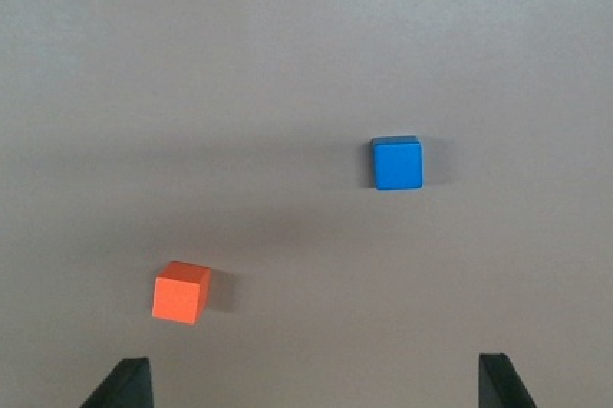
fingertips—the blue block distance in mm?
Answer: 427 millimetres
